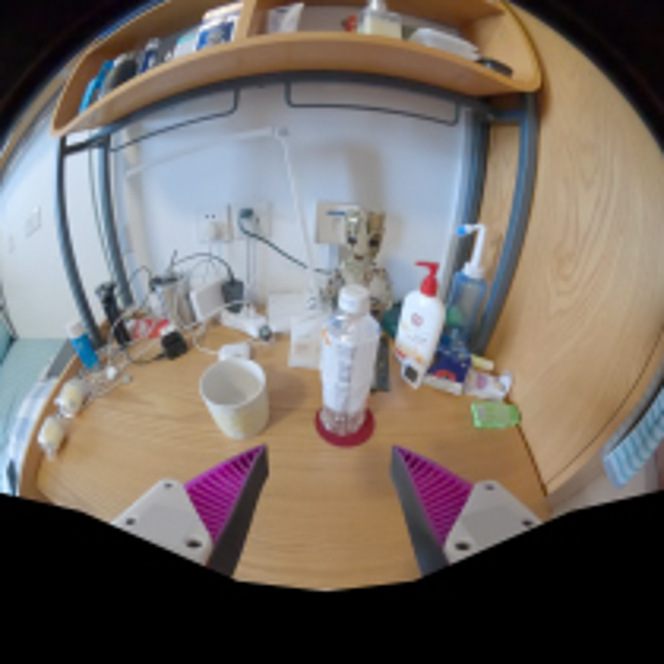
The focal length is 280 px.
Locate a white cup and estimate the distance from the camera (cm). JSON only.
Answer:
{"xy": [238, 393], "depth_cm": 38.9}

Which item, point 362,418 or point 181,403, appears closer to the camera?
point 362,418

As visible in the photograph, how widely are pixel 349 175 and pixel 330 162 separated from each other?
47 mm

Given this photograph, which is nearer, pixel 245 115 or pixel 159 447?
pixel 159 447

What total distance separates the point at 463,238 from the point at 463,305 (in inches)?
7.05

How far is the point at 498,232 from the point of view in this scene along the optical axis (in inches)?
17.13

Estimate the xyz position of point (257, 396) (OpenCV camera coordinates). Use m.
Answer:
(-0.089, 0.077, 0.316)

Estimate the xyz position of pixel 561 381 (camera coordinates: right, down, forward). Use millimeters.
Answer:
(319, 65, 276)

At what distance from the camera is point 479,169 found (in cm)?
43.1

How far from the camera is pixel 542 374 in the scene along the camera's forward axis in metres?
0.323

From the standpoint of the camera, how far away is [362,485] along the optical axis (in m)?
0.303

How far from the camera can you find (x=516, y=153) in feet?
1.028

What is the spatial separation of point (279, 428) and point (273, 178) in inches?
18.39

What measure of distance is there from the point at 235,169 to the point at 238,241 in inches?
6.52

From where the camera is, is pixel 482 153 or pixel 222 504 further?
pixel 482 153

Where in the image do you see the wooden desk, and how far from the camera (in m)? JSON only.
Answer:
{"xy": [305, 510], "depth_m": 0.273}

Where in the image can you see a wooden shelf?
(305, 67)

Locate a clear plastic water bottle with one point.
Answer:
[349,358]

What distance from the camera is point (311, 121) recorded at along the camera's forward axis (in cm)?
42.4

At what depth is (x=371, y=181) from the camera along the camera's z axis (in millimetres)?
504

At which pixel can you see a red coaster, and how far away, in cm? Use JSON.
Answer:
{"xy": [346, 441], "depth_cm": 35.4}

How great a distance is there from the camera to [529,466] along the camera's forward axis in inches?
11.75
